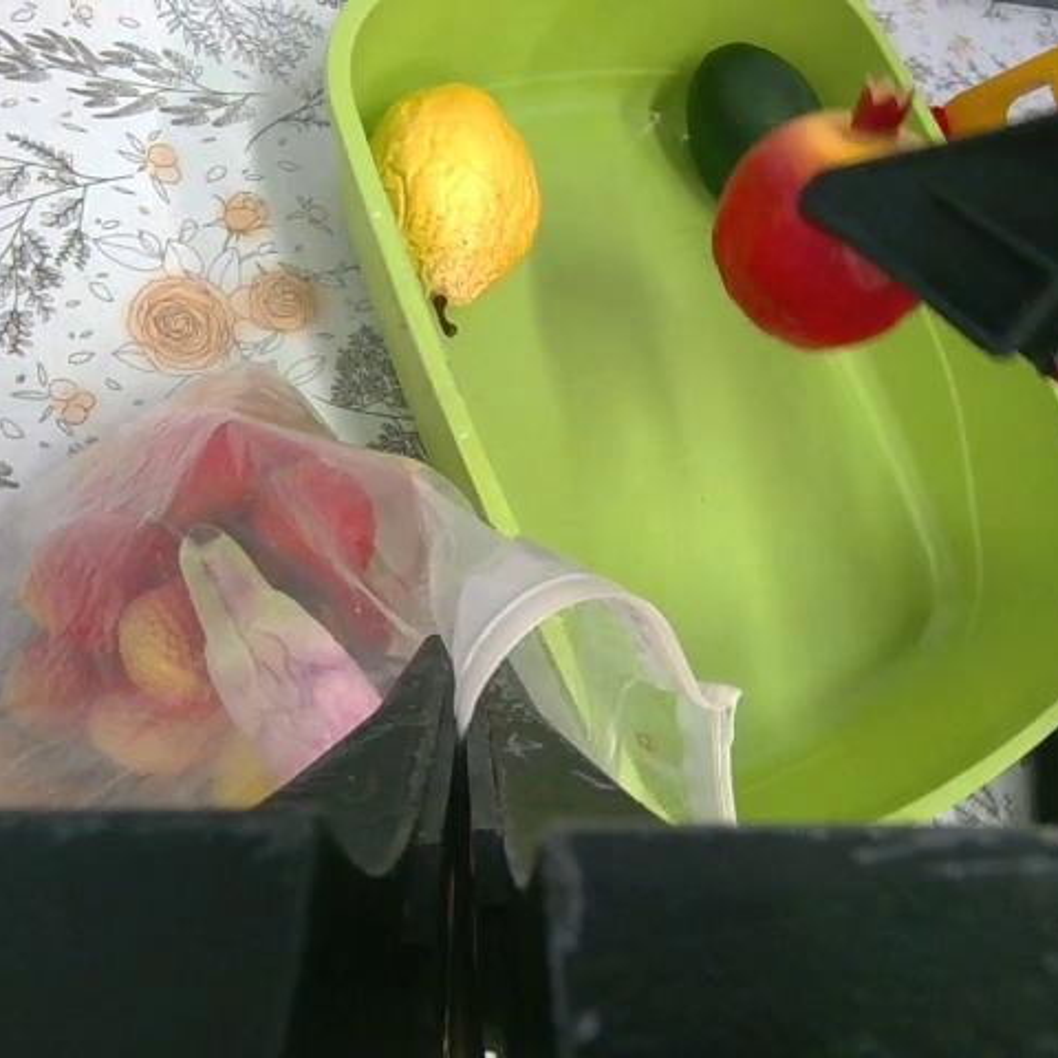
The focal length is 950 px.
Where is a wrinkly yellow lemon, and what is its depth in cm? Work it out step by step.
Position in the image: (455, 166)
Endpoints: (422, 88), (500, 275)
Span in the image = sqrt((500 - 422)^2 + (275 - 88)^2) = 203 px
Actual span: about 7.3 cm
Depth = focal length * actual span / span in the image = 950 * 7.3 / 203 = 34.2 cm
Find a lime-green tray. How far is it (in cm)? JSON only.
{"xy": [851, 508], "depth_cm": 45.5}
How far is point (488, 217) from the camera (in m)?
0.34
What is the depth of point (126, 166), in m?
0.37
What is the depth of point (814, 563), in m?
0.44
